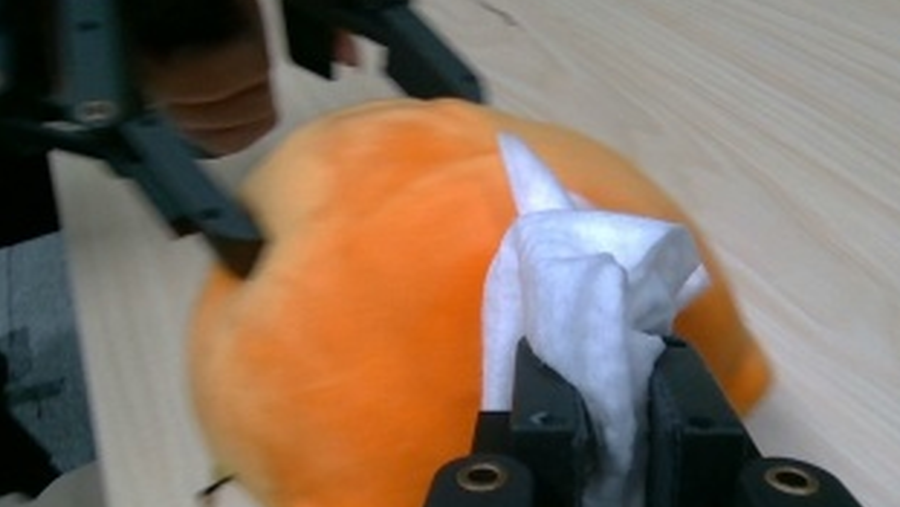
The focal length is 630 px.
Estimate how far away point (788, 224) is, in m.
0.237
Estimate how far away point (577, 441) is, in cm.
7.3
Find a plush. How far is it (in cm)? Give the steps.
Location: (337, 340)
Edges: (225, 467), (543, 126)
Size in pixels = √((543 - 225)² + (467 - 126)²) = 466 px
True size ≈ 10.0 cm
Distance from the camera = focal length · true size / size in pixels = 630 · 10.0 / 466 = 13.5 cm
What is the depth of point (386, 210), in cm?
12.8
